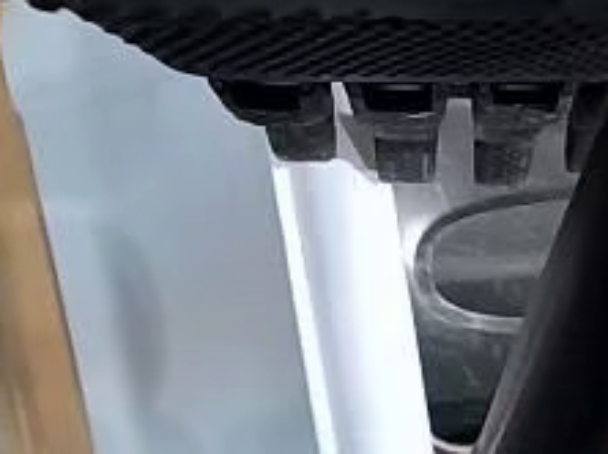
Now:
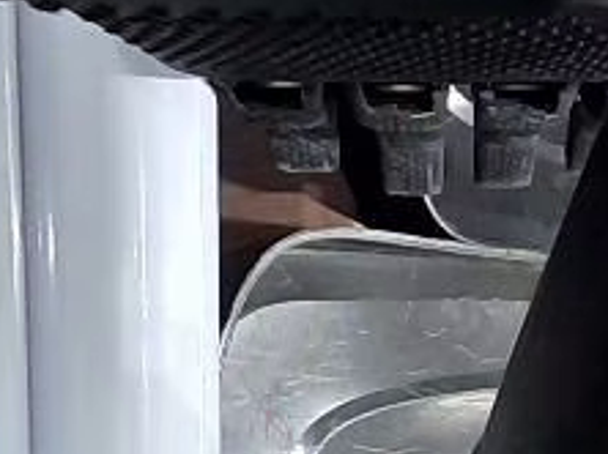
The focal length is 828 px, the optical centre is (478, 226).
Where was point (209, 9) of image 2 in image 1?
on the gripper
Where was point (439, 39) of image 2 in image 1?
on the gripper
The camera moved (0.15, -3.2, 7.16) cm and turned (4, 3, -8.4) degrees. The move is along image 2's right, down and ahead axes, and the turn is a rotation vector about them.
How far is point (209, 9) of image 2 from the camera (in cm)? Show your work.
Same point in image 1: it moves with the camera, so can't triangulate
Depth by eye ≈ 7.3 cm
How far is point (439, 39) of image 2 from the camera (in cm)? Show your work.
Same point in image 1: it moves with the camera, so can't triangulate
Depth by eye ≈ 8.9 cm
